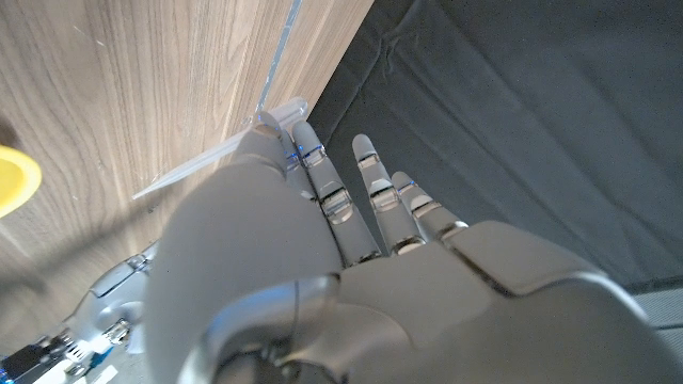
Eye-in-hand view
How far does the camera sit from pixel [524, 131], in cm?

50.0 cm

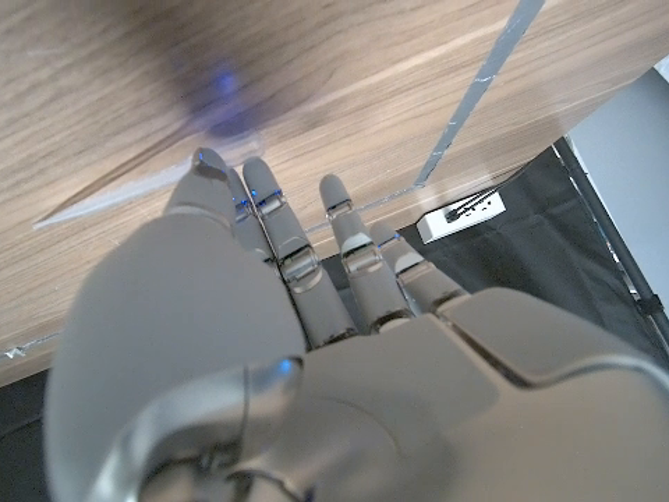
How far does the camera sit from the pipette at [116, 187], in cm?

16.8 cm

